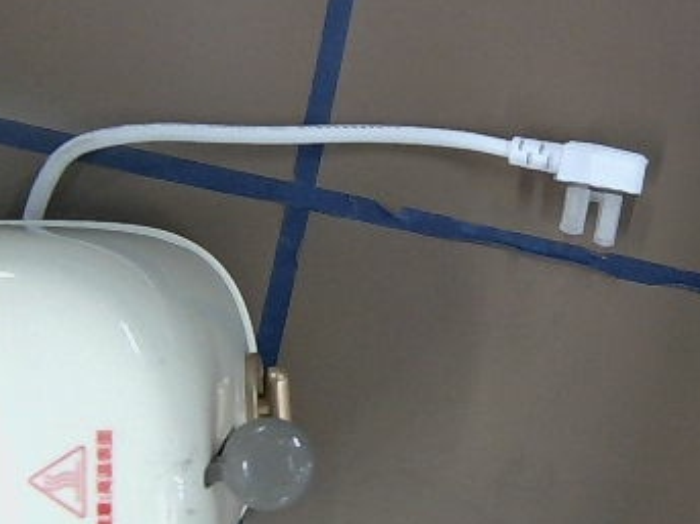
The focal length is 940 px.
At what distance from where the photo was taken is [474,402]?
0.393 metres

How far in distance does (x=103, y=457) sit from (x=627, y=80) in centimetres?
26.7

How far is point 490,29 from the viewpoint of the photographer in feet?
1.275

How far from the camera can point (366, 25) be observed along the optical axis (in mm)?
388

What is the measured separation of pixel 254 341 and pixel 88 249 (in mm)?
129

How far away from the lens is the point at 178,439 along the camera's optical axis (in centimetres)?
23.5

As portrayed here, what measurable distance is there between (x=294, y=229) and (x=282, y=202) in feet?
0.039

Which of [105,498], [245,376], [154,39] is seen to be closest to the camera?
[105,498]

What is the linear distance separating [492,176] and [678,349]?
0.110 meters

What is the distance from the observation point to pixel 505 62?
1.276ft

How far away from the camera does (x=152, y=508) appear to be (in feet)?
0.761

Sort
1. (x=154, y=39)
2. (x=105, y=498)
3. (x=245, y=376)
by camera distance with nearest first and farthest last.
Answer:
(x=105, y=498) → (x=245, y=376) → (x=154, y=39)

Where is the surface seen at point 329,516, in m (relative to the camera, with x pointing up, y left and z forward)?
(-0.106, 0.008, 0.394)

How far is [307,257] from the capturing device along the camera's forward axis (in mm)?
391

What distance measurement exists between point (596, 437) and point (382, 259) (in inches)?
4.69

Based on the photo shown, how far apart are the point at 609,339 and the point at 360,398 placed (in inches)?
4.27

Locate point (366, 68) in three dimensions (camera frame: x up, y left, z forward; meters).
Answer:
(0.079, -0.007, 0.389)

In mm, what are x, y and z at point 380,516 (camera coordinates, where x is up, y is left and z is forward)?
(-107, -13, 394)

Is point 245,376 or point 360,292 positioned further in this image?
point 360,292

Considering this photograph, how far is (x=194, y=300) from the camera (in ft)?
0.924

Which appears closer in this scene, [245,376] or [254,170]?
[245,376]

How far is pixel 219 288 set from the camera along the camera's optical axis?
1.145 feet

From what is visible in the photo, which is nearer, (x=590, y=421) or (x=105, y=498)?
(x=105, y=498)
